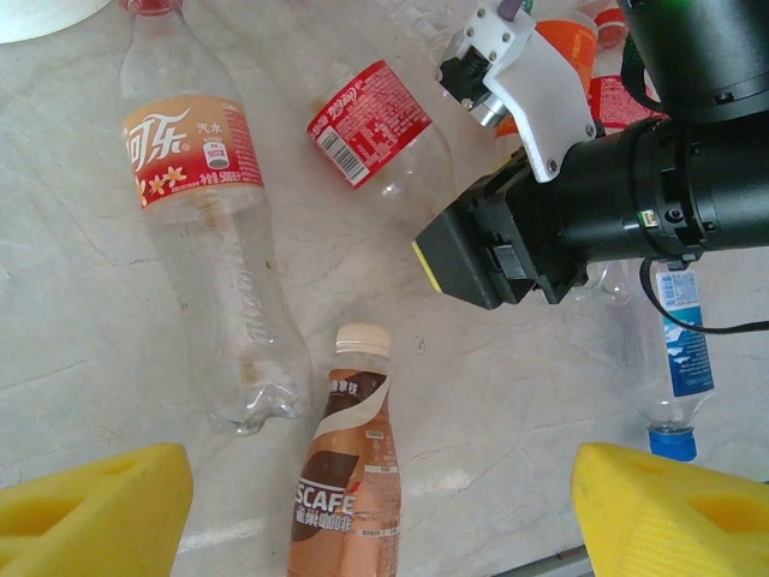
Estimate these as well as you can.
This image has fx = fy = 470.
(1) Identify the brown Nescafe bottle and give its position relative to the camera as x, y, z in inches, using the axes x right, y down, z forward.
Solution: (-0.6, 3.7, 9.6)
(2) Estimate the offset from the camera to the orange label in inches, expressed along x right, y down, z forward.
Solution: (-3.4, -2.5, 8.5)
